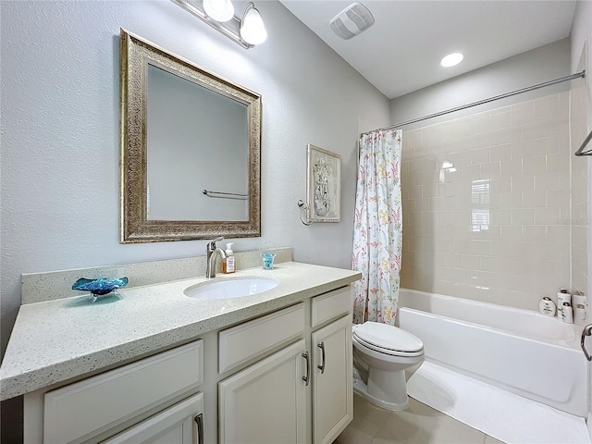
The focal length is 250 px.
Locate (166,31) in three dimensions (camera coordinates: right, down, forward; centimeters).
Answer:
(-59, -87, 113)

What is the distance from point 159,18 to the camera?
3.66 ft

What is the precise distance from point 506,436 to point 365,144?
2.17 m

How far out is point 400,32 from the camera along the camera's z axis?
73.4 inches

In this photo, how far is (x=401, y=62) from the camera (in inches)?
87.4

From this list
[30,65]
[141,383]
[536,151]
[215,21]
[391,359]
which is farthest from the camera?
[536,151]

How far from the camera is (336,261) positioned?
2.11 m

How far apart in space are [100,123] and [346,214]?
1.81 metres

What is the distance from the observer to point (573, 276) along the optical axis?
1850mm

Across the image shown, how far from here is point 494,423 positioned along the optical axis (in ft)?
4.81

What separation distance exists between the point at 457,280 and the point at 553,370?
0.95m

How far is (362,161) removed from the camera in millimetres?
2295

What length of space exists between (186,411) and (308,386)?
1.82ft

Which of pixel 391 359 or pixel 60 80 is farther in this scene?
pixel 391 359

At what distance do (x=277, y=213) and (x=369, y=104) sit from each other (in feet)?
5.55

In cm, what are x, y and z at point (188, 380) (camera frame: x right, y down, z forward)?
(-30, 44, 68)

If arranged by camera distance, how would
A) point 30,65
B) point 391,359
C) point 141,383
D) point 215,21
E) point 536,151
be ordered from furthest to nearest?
point 536,151 → point 391,359 → point 215,21 → point 30,65 → point 141,383

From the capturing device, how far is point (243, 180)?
1435mm

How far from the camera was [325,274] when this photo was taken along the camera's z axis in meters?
1.28

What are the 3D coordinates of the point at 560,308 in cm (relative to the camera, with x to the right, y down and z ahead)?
(201, 66, 189)

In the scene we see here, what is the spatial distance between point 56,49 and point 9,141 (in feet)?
1.19

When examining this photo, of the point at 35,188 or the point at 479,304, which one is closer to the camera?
the point at 35,188
